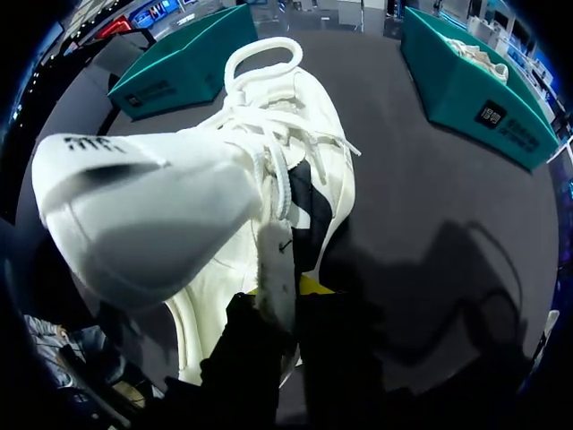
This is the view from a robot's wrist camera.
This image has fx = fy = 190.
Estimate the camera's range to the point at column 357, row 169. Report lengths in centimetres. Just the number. 22.9
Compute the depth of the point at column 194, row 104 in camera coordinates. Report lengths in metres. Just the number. 0.335
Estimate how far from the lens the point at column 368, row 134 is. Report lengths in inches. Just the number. 9.5
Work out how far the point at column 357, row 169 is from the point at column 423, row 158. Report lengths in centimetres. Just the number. 10.6
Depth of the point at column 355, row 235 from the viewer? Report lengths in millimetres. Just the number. 206
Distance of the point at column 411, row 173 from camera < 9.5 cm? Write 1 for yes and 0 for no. 0
